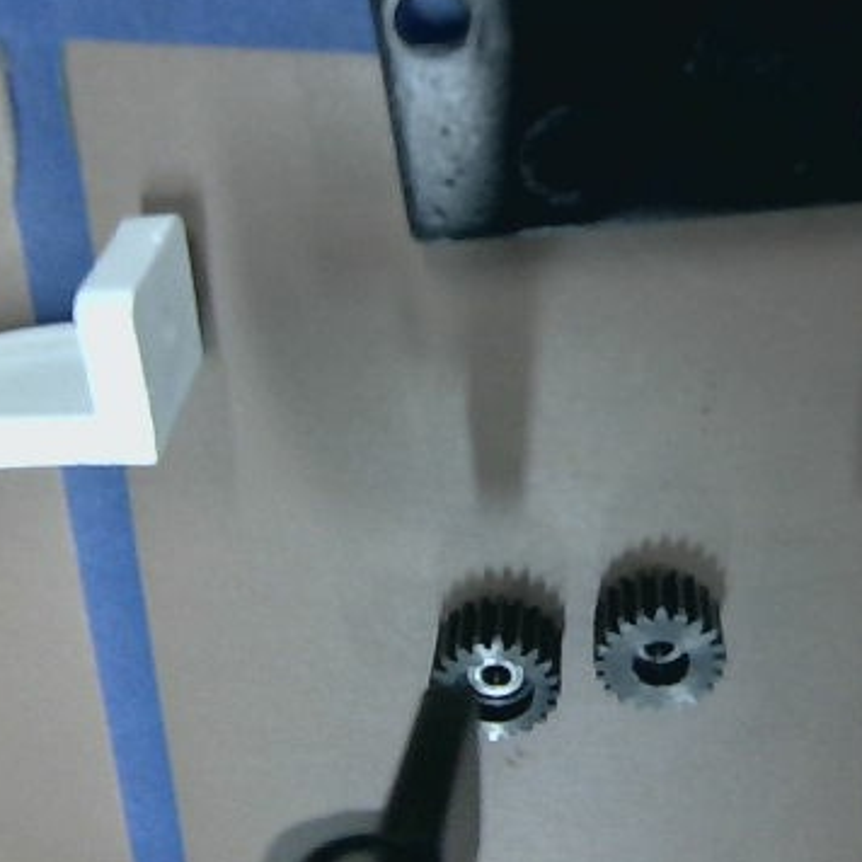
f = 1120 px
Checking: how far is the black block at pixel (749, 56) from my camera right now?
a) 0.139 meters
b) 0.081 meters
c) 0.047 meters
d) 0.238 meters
a
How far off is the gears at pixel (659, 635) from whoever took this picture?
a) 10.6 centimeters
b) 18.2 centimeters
b
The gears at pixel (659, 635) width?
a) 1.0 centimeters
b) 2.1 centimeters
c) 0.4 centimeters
b
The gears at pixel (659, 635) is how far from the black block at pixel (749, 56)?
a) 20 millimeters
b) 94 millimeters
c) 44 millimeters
b
